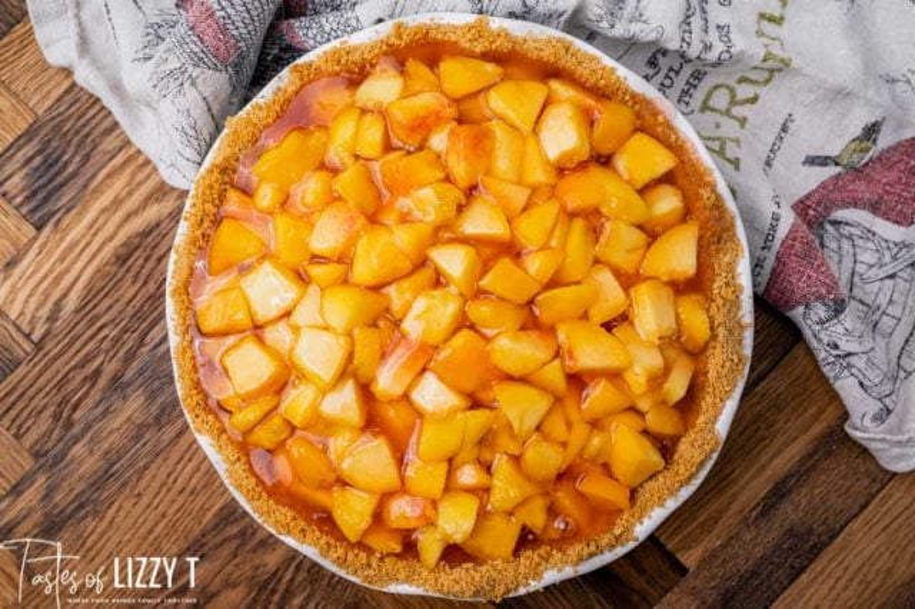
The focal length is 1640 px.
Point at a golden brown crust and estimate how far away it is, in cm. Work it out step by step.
Location: (708, 375)
Opposite edges: (176, 246), (738, 375)
Apparent span = √((738 - 176)² + (375 - 246)²) = 577 px
True span ≈ 24.5 cm
Depth = focal length · true span / apparent span = 1640 · 24.5 / 577 = 69.6 cm
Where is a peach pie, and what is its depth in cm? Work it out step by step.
Location: (455, 309)
Opposite edges: (228, 129), (682, 481)
Apparent span = √((682 - 228)² + (481 - 129)²) = 574 px
True span ≈ 23.9 cm
Depth = focal length · true span / apparent span = 1640 · 23.9 / 574 = 68.3 cm
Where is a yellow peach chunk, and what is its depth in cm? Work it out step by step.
Location: (591, 348)
Opposite edges: (556, 333), (628, 365)
Apparent span = √((628 - 556)² + (365 - 333)²) = 79 px
True span ≈ 3.2 cm
Depth = focal length · true span / apparent span = 1640 · 3.2 / 79 = 66.4 cm
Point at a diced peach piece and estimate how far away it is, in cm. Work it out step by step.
Location: (292, 156)
Opposite edges: (259, 180), (326, 133)
Apparent span = √((326 - 259)² + (180 - 133)²) = 82 px
True span ≈ 3.4 cm
Depth = focal length · true span / apparent span = 1640 · 3.4 / 82 = 68.0 cm
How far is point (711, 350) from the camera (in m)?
0.693
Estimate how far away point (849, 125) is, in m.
0.761
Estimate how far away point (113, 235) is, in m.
0.791
